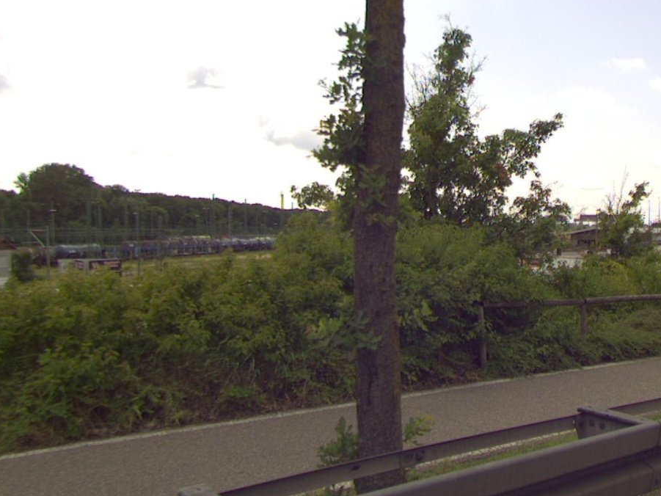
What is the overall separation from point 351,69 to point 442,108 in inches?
290

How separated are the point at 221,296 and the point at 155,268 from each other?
1342 millimetres

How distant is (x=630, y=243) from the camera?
2097 centimetres

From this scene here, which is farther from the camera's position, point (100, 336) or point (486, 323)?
point (486, 323)

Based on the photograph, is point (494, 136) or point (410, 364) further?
point (494, 136)

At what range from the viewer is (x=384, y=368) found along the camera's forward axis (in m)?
7.28

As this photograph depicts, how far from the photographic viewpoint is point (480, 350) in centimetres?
841

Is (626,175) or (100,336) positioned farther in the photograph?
(626,175)

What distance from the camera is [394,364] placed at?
7.40 meters

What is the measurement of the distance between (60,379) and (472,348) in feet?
14.9

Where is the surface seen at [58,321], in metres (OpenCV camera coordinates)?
(-2.11, 0.56, 6.04)

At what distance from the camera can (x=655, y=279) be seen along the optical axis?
1131 cm

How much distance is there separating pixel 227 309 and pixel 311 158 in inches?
136

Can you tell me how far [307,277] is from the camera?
7.76 meters

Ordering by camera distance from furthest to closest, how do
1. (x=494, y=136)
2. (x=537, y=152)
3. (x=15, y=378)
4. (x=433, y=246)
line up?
1. (x=537, y=152)
2. (x=494, y=136)
3. (x=433, y=246)
4. (x=15, y=378)

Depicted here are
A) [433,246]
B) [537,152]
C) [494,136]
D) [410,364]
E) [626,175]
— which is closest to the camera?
[410,364]

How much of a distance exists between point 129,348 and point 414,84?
3.79m

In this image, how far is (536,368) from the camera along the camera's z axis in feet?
27.5

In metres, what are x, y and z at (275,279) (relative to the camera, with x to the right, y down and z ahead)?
(-0.50, 0.29, 7.03)

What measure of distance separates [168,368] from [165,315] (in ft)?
1.50

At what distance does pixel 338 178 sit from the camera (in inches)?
488

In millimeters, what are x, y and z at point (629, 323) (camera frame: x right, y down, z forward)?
(4425, 1083, 10338)

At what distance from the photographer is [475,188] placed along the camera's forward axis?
11.1 metres
